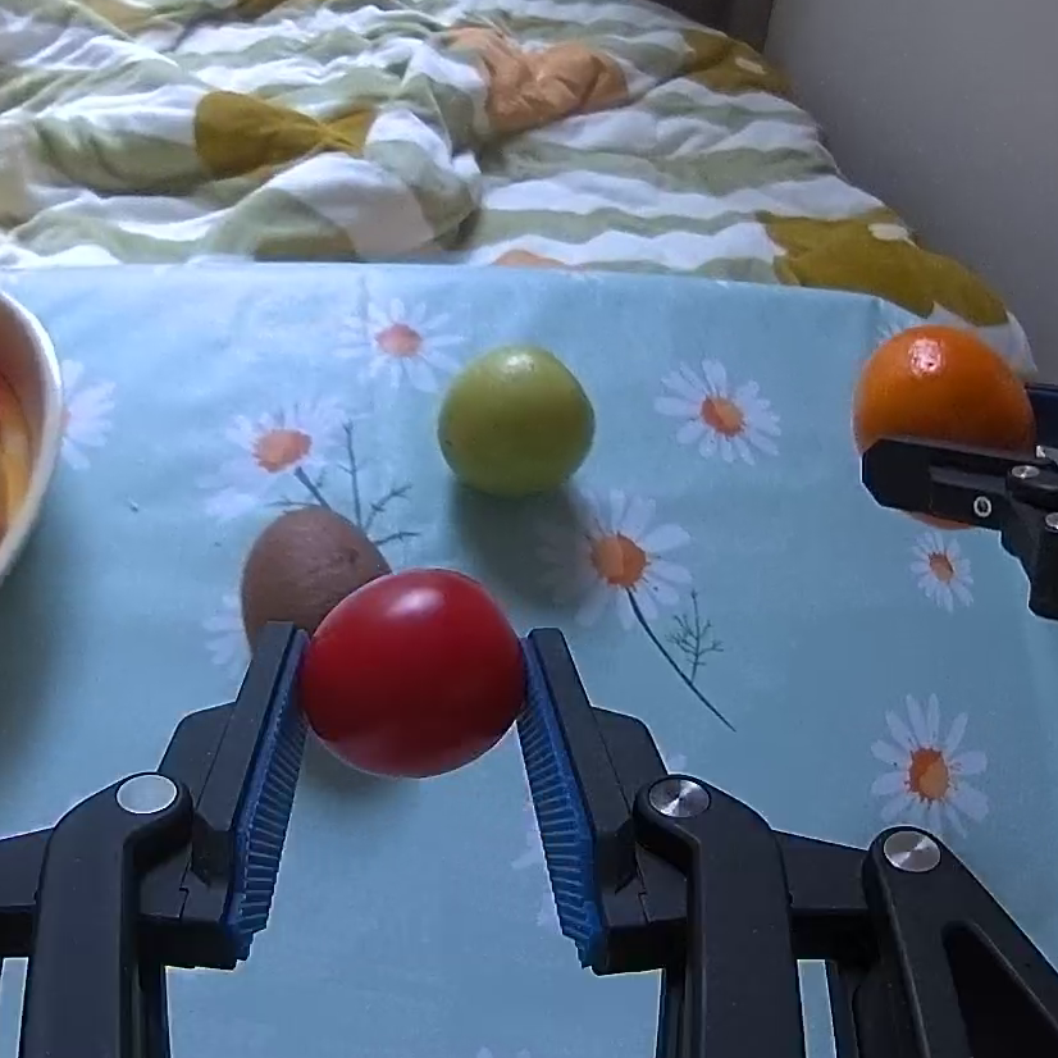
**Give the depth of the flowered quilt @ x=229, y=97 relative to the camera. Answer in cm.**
~69.7 centimetres

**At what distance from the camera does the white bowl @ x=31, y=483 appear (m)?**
~0.239 metres

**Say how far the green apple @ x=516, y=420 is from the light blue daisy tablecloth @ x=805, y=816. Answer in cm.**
~17.5 centimetres

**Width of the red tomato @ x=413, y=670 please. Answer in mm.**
~32 millimetres

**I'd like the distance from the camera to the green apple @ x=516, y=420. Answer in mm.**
~268 millimetres

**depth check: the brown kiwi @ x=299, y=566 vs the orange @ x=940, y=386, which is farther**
the brown kiwi

